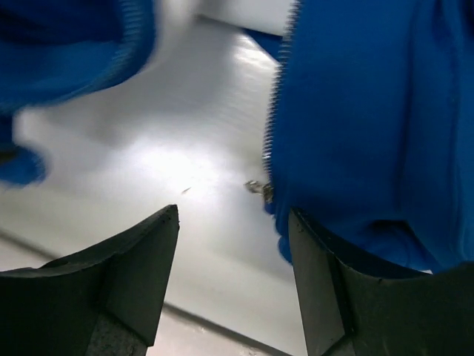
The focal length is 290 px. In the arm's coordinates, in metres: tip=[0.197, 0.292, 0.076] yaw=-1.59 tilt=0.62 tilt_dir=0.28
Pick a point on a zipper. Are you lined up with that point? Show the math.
Zipper: pixel (255, 187)
Going straight down, the gripper lands at: (249, 180)
Error right in the picture ≈ 0.005 m
Error up in the picture ≈ -0.005 m
Picture right, in the arm's axes = (cos(yaw), sin(yaw)) = (cos(-1.59), sin(-1.59)) = (-0.019, -1.000)
Picture up, in the arm's axes = (-sin(yaw), cos(yaw)) = (1.000, -0.019)
Move = error right × picture right + error up × picture up = 0.005 × (-0.019, -1.000) + (-0.005) × (1.000, -0.019) = (-0.005, -0.005) m
Target = tip + move = (0.197, 0.292) + (-0.005, -0.005) = (0.192, 0.287) m
Distance to move = √((-0.005)² + (-0.005)²) = 0.007 m
Lined up (within 0.02 m)? 0.007 < 0.02, so yes
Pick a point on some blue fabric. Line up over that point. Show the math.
Blue fabric: pixel (372, 148)
Going straight down, the gripper lands at: (249, 180)
Error right in the picture ≈ 0.072 m
Error up in the picture ≈ 0.033 m
Picture right, in the arm's axes = (cos(yaw), sin(yaw)) = (cos(-1.59), sin(-1.59)) = (-0.019, -1.000)
Picture up, in the arm's axes = (-sin(yaw), cos(yaw)) = (1.000, -0.019)
Move = error right × picture right + error up × picture up = 0.072 × (-0.019, -1.000) + 0.033 × (1.000, -0.019) = (0.032, -0.073) m
Target = tip + move = (0.197, 0.292) + (0.032, -0.073) = (0.229, 0.219) m
Distance to move = √(0.032² + (-0.073)²) = 0.080 m
Already lined up (within 0.02 m)? 0.080 ≥ 0.02, so no
